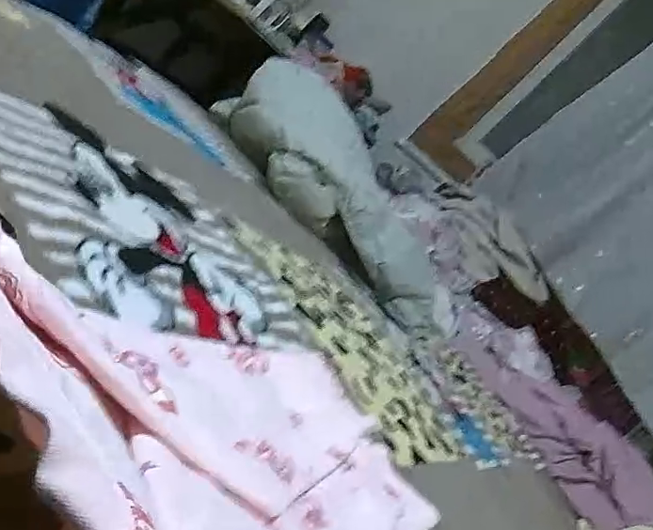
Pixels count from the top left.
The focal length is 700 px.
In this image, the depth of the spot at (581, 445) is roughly 1.41 meters.
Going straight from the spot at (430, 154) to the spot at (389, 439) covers 1.75 meters.
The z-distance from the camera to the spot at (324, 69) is 2.07 meters.
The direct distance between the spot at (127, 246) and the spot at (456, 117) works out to 1.93 meters.
